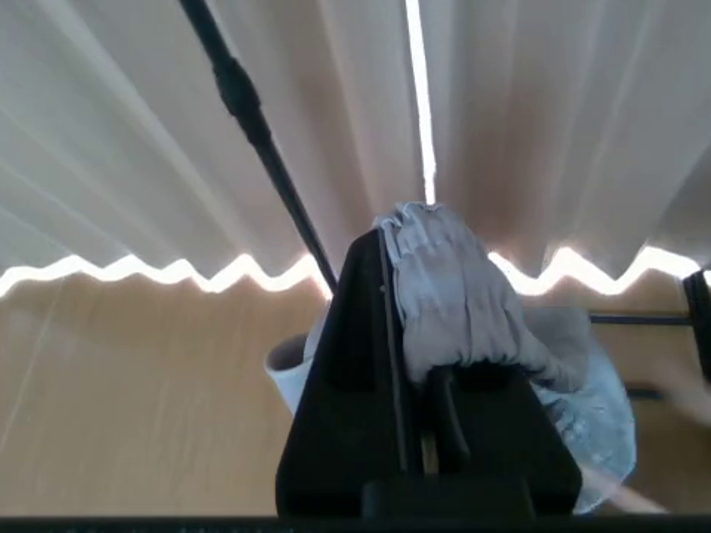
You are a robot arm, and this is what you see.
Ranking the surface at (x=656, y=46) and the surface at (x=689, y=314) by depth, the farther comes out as the surface at (x=689, y=314).
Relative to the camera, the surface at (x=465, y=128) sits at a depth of 697 mm.
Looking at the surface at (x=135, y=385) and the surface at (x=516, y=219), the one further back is the surface at (x=135, y=385).
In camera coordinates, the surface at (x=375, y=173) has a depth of 832 mm.
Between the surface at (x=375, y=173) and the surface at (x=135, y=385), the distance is 903 mm.
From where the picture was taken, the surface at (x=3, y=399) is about 1350 mm away.
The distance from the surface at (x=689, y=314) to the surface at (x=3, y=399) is 1782 mm.
